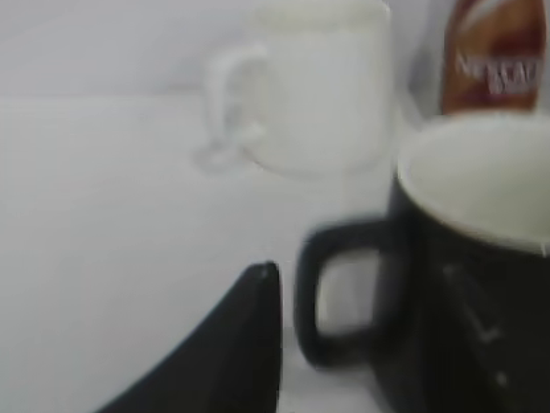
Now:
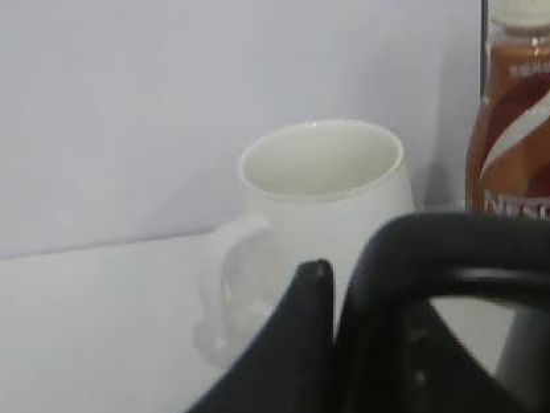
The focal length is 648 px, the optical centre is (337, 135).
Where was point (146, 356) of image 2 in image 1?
[153, 166]
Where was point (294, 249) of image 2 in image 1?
[287, 79]
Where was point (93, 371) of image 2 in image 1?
[108, 171]
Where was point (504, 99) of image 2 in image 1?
out of view
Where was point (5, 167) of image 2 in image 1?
[43, 6]
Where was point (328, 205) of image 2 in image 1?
[320, 41]
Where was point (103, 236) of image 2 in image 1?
[122, 83]
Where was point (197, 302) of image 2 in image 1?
[200, 136]
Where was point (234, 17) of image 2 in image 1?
out of view
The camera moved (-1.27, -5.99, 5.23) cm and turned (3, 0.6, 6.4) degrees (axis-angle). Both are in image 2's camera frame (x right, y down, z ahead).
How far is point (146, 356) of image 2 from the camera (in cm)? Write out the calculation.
Match in image 1: (153, 166)
Lens distortion: small
Corrected for the turn = (153, 166) rotated by (-3, -0.6, -6.4) degrees = (151, 221)
Disparity in y = 221 − 356 = -135 px
Pixels from centre = 221 − 135 = 86 px
Depth = (focal length × move down − pixels from centre × move ahead) / disparity = (648 × (-5.99) − 86 × 5.23) / (-135) = (-3881.52 − 449.78) / (-135) = -4331.3 / (-135) = 32.1 cm
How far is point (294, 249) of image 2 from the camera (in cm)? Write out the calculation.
Match in image 1: (287, 79)
Lens distortion: small
Corrected for the turn = (287, 79) rotated by (-3, -0.6, -6.4) degrees = (276, 119)
Disparity in y = 119 − 249 = -130 px
Pixels from centre = 119 − 135 = -16 px
Depth = (focal length × move down − pixels from centre × move ahead) / disparity = (648 × (-5.99) − (-16) × 5.23) / (-130) = (-3881.52 − (-83.68)) / (-130) = -3797.84 / (-130) = 29.2 cm
